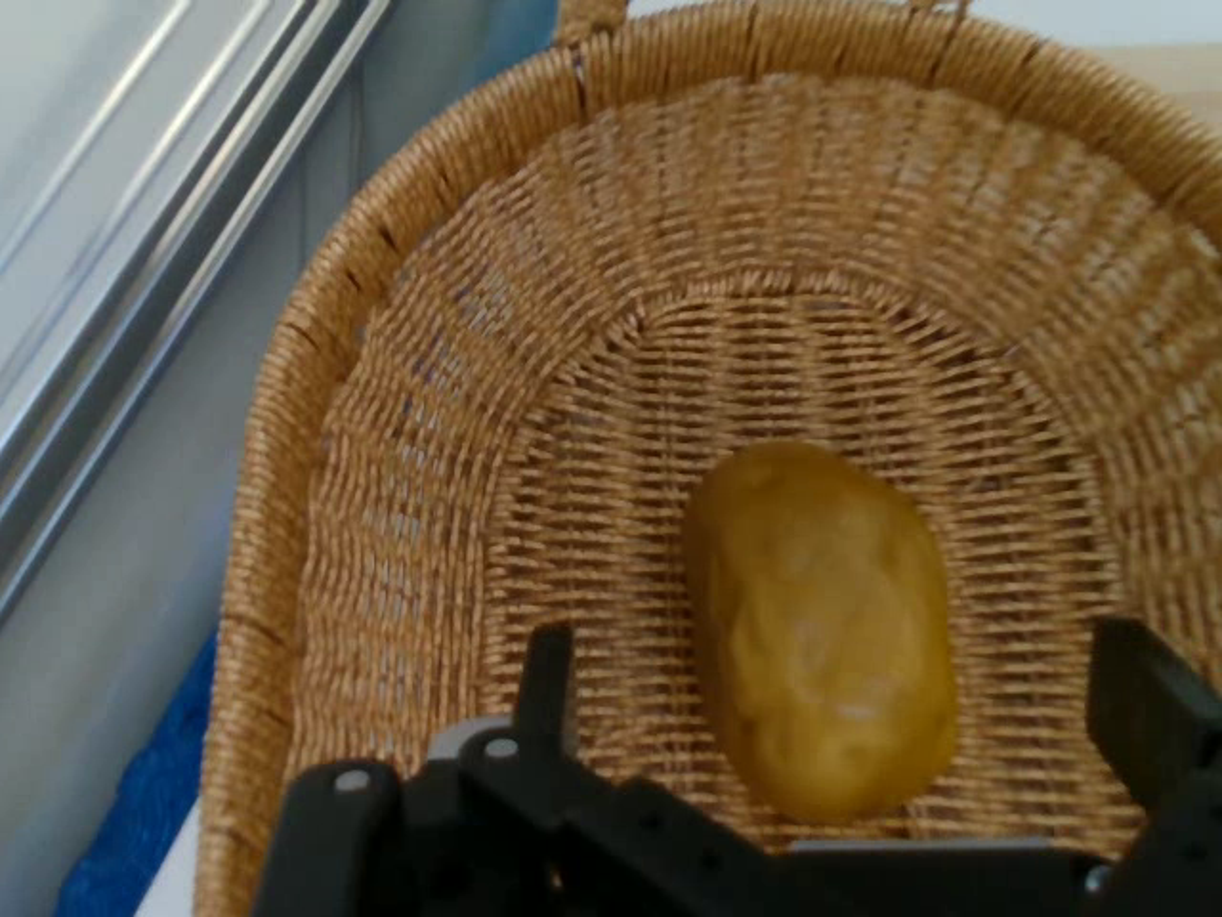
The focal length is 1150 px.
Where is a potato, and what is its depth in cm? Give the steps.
Location: (821, 629)
Opposite edges: (802, 442), (843, 824)
Span in pixels = √((843 − 802)² + (824 − 442)²) = 384 px
True span ≈ 9.3 cm
Distance from the camera = focal length × true span / span in pixels = 1150 × 9.3 / 384 = 27.9 cm
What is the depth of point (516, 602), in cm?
31.9
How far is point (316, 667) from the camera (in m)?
0.277
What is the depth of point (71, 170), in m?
0.427
